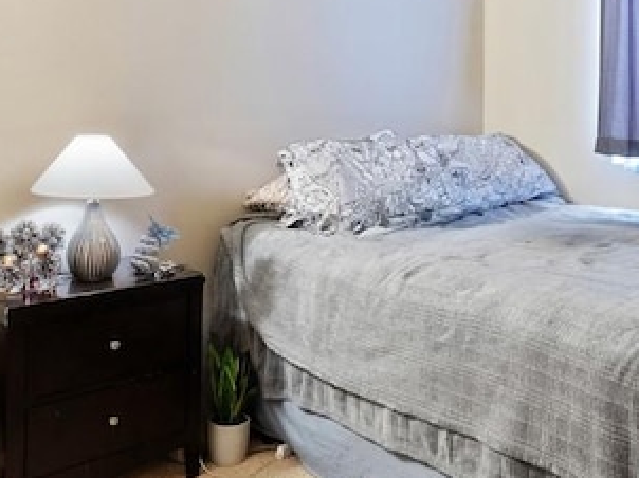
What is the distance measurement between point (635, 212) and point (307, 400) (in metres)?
1.71

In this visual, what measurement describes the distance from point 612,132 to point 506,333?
1850 mm

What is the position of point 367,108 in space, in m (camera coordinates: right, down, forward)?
(0.21, -0.56, 3.38)

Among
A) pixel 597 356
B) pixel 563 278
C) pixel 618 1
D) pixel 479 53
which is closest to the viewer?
pixel 597 356

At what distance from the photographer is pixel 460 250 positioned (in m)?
2.41

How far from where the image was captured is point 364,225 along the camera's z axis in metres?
2.72

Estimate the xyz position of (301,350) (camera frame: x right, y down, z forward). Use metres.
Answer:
(-0.05, 0.34, 2.43)

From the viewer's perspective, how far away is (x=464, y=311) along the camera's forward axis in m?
1.97

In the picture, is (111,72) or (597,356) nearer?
(597,356)

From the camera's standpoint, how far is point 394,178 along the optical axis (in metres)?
2.88

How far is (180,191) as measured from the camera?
111 inches

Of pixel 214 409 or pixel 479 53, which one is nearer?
pixel 214 409

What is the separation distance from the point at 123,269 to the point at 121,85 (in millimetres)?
613

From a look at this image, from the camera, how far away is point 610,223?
298cm

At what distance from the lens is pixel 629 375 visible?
1.59m

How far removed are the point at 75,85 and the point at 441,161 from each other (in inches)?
55.7

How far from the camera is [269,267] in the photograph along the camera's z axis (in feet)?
8.47

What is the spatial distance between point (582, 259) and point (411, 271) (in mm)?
539

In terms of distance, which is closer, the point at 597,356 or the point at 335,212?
the point at 597,356

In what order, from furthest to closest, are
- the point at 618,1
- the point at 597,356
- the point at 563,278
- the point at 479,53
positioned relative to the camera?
the point at 479,53, the point at 618,1, the point at 563,278, the point at 597,356

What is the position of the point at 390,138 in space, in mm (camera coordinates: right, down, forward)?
(283, -399, 3091)

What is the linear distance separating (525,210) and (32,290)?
1.97m

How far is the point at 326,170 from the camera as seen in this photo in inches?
110
